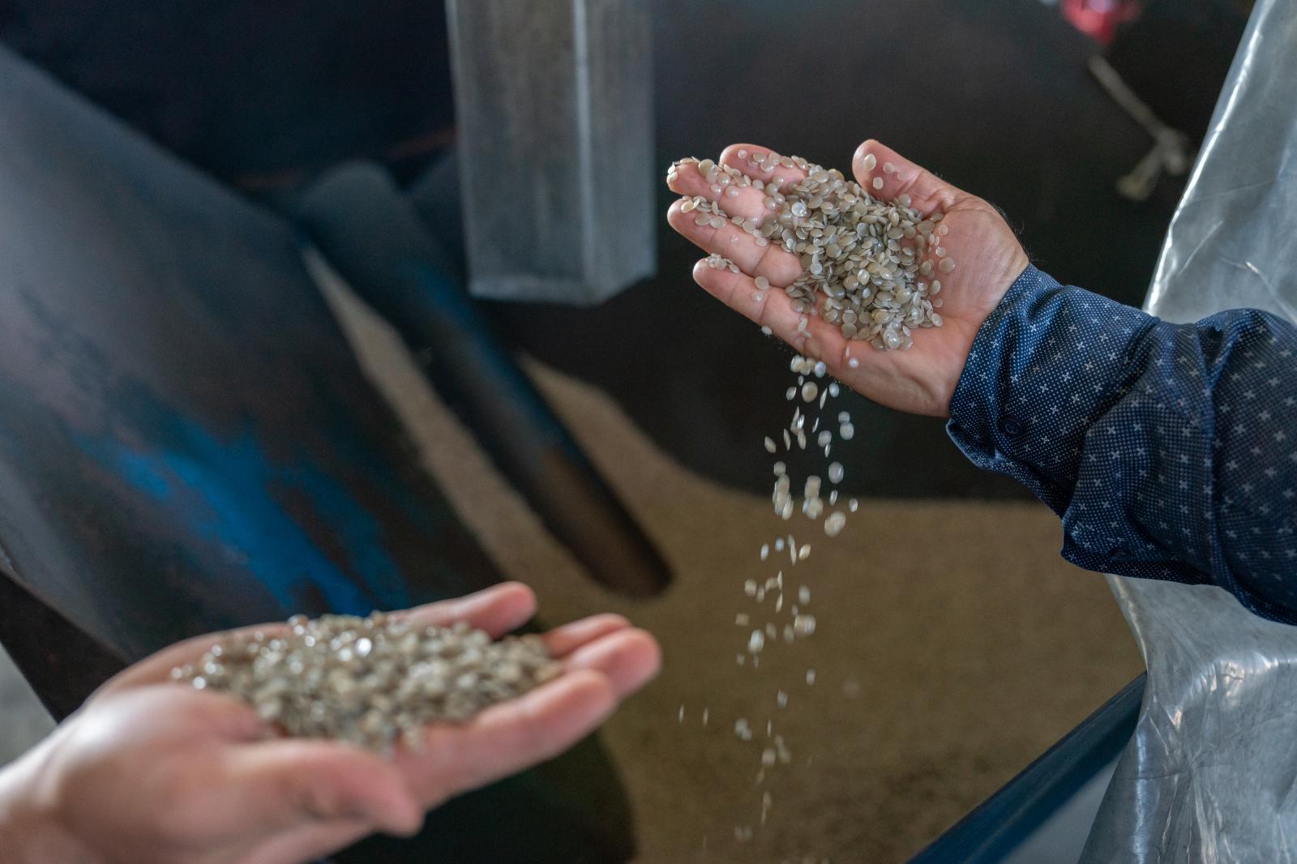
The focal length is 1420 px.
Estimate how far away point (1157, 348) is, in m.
0.712
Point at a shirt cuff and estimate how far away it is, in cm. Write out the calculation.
Position in the image: (1043, 380)
Edges: (999, 471), (1087, 292)
Span in the image = √((1087 - 999)² + (471 - 292)²) = 199 px
Physical span ≈ 10.5 cm
Depth = focal length · physical span / span in the image = 1420 · 10.5 / 199 = 74.9 cm
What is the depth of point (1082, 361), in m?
0.731
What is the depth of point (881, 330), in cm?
78.3
